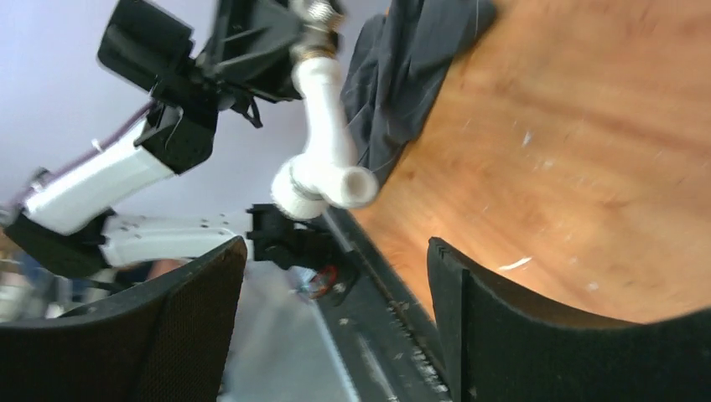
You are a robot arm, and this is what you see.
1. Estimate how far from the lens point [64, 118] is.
25.5 inches
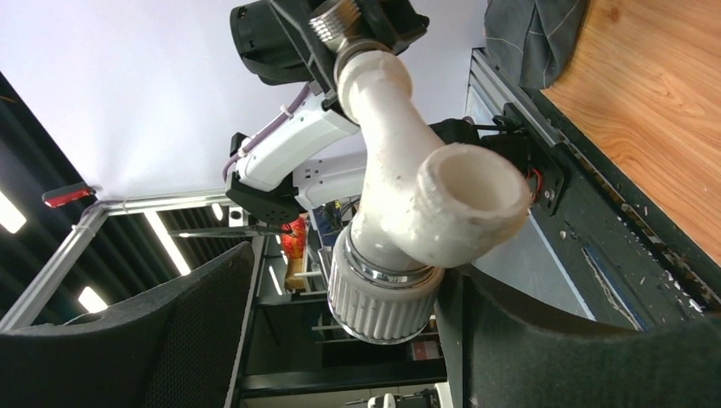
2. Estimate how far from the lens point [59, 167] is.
85.1 inches
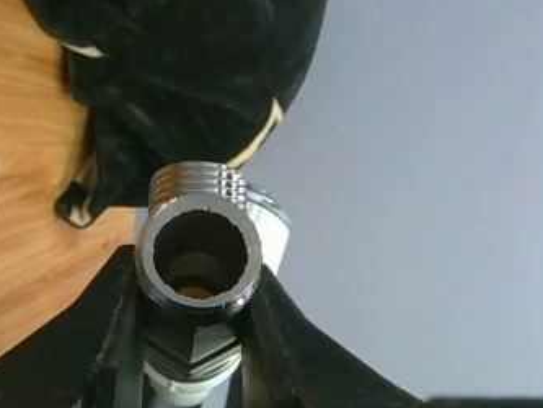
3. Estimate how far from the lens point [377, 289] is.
32.7 inches
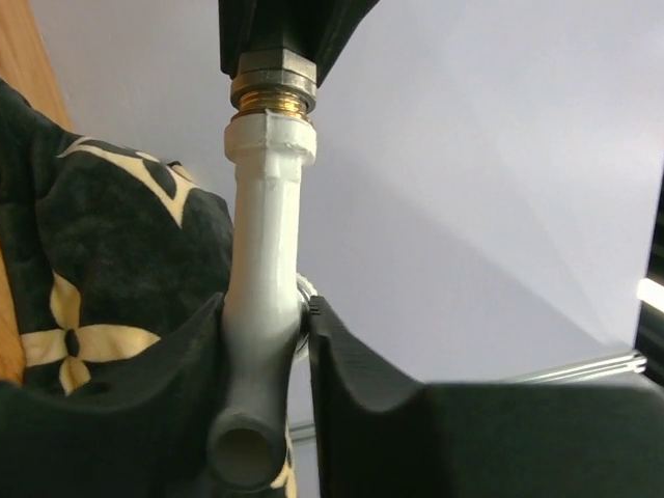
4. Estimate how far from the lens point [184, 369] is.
3.3 inches
